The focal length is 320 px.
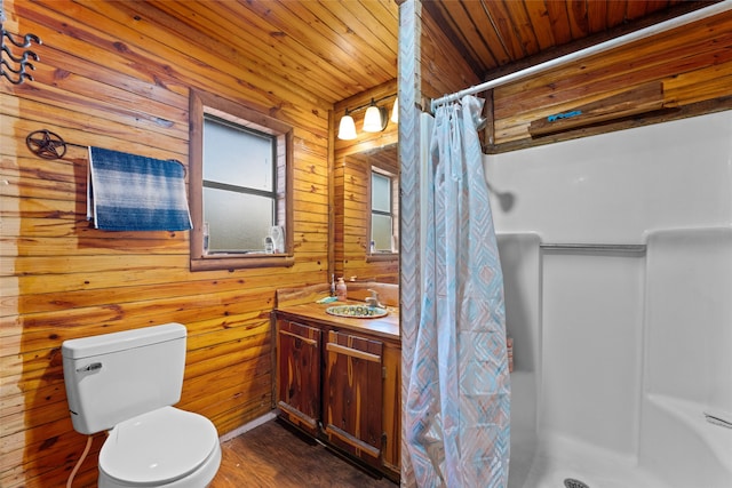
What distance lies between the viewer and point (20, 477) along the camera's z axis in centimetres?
132

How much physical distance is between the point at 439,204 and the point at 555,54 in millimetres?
1197

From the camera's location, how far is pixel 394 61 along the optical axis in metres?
2.14

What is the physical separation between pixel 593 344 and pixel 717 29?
1.50 meters

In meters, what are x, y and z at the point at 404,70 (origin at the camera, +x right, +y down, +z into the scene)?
(0.17, -0.79, 1.43)

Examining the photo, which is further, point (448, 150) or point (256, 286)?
point (256, 286)

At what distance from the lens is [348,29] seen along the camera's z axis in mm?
1864

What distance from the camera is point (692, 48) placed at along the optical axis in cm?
142

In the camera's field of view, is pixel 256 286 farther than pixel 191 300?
Yes

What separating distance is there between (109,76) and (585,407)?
2893 millimetres

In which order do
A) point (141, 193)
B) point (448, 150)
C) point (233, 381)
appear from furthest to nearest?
point (233, 381) > point (141, 193) > point (448, 150)

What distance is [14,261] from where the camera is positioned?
1.30 meters

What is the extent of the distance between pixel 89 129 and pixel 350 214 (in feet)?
5.33

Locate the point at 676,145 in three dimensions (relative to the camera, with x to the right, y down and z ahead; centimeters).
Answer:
(138, -44, 140)

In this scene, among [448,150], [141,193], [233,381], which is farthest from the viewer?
[233,381]

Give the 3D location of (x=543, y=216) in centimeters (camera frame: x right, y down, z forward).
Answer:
(97, -15, 172)

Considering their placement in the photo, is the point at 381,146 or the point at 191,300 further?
the point at 381,146

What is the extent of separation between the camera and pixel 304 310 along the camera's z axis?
2209 mm

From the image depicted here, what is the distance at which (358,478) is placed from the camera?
1701 mm

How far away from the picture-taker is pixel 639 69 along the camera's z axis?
1.54 m

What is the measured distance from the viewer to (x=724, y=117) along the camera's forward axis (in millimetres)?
1312

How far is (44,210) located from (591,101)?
266cm

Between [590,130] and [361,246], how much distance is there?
1.60 m
